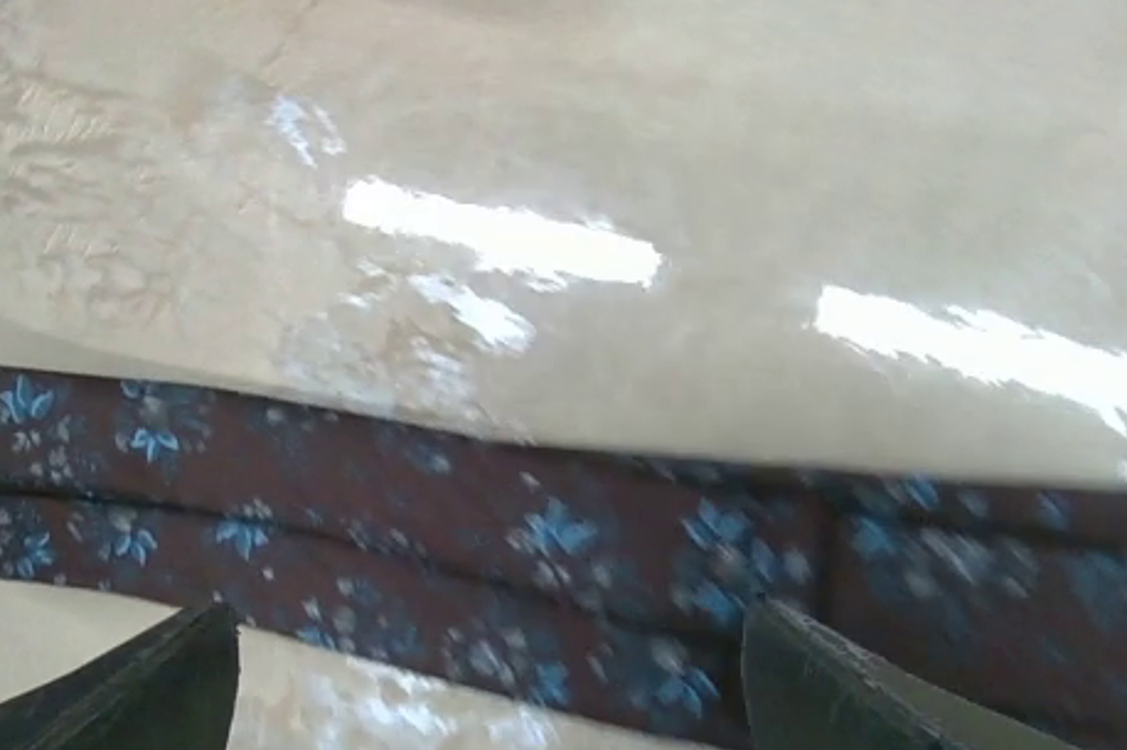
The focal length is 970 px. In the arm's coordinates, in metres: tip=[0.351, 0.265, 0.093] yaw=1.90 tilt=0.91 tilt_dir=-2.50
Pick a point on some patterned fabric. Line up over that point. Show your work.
Patterned fabric: at (586, 586)
Going straight down, the gripper lands at: (602, 579)
Gap right in the picture ≈ -0.004 m
Gap up in the picture ≈ -0.002 m
Picture right, in the arm's axes = (cos(yaw), sin(yaw)) = (cos(1.90), sin(1.90)) = (-0.323, 0.946)
Picture up, in the arm's axes = (-sin(yaw), cos(yaw)) = (-0.946, -0.323)
Move = gap right × picture right + gap up × picture up = -0.004 × (-0.323, 0.946) + (-0.002) × (-0.946, -0.323) = (0.003, -0.003) m
Goal = tip + move = (0.351, 0.265) + (0.003, -0.003) = (0.354, 0.262) m
Length of the move = √(0.003² + (-0.003)²) = 0.004 m
Lined up already (within 0.02 m)? 0.004 < 0.02, so yes
